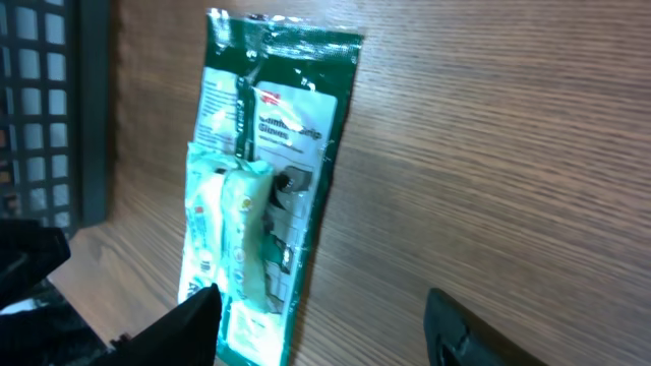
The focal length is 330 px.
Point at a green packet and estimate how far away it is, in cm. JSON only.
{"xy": [281, 61], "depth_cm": 22.9}
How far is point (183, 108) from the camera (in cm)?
30.9
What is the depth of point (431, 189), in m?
0.189
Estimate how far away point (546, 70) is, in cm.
15.1
